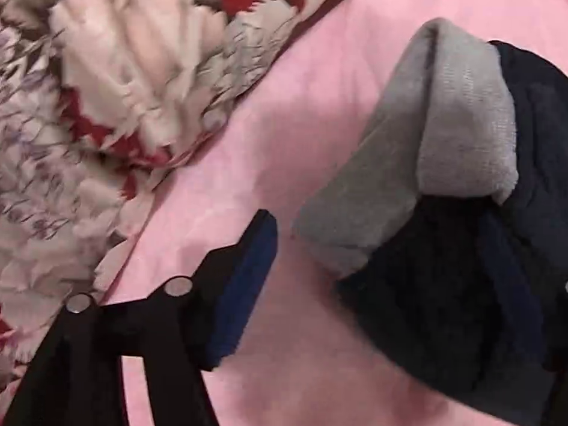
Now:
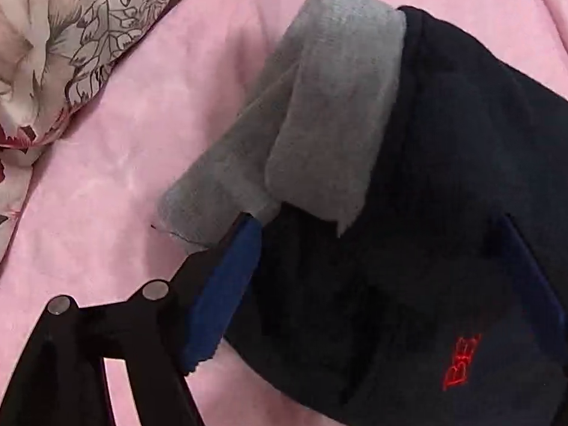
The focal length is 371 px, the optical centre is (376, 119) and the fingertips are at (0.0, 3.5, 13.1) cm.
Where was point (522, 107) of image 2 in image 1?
out of view
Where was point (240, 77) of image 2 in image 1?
[356, 111]
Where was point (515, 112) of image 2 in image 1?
out of view
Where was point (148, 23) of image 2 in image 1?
[268, 63]
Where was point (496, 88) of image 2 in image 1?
out of view
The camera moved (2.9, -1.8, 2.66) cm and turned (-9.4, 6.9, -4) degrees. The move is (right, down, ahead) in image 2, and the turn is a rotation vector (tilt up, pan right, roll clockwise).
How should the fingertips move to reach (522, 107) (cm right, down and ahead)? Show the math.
Same point in image 1: out of view, so can't triangulate
Depth by eye ≈ 14.4 cm
Right of the camera ≈ 6.0 cm
Down from the camera ≈ -0.5 cm
From the fingertips = (right, down, depth) - fingertips = (6.0, -0.5, 14.4) - (0.0, 3.5, 13.1) = (6.0, -4.0, 1.3) cm
If I closed now, would that point be between the fingertips? no
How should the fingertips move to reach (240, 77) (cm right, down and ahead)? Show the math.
Same point in image 1: (356, 111)
Lens distortion: too large to triangulate
Depth by eye ≈ 15.3 cm
Right of the camera ≈ -5.9 cm
Down from the camera ≈ -1.8 cm
From the fingertips = (right, down, depth) - fingertips = (-5.9, -1.8, 15.3) - (0.0, 3.5, 13.1) = (-5.9, -5.3, 2.2) cm
If I closed now, would that point be between the fingertips? no
